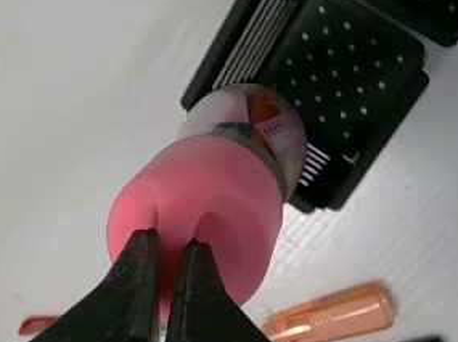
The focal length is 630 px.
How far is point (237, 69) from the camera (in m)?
0.31
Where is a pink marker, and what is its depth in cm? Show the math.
Location: (208, 190)
Opposite edges: (160, 153), (272, 251)
Size in pixels = sqrt((272 - 160)^2 + (251 - 153)^2) = 149 px
Physical size ≈ 3.8 cm
Depth = focal length * physical size / size in pixels = 630 * 3.8 / 149 = 16.1 cm
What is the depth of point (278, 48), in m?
0.36
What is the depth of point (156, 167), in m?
0.16
